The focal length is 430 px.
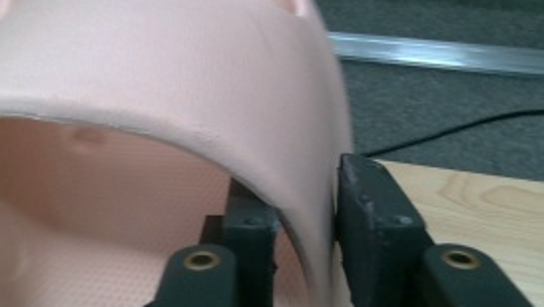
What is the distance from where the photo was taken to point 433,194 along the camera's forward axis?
328 millimetres

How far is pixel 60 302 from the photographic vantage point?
14.8cm

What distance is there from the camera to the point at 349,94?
3.711 ft

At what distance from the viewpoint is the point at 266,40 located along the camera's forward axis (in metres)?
0.103

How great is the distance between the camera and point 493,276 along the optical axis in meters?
0.065

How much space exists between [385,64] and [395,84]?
6.9cm

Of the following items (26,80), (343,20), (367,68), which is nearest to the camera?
(26,80)

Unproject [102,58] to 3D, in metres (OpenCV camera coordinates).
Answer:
(-0.031, -0.017, 0.080)

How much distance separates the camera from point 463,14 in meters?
1.220

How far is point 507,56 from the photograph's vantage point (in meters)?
1.135

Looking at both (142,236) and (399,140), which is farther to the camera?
(399,140)

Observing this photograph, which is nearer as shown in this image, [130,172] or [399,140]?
[130,172]

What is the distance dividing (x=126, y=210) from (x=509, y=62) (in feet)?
3.923

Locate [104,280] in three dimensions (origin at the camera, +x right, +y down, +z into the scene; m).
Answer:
(-0.063, 0.048, 0.160)

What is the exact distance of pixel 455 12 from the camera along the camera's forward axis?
1.226 meters

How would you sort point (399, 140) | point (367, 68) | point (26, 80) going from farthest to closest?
1. point (367, 68)
2. point (399, 140)
3. point (26, 80)

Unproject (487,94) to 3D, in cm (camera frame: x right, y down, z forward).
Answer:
(53.8, -14.7, 108.9)

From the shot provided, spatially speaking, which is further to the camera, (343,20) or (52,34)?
(343,20)

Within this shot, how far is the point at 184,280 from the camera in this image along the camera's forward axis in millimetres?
65

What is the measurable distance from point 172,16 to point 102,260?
0.109 meters

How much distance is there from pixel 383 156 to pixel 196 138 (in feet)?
3.294

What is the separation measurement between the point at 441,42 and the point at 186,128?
123.7 cm

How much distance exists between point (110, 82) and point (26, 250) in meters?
0.097
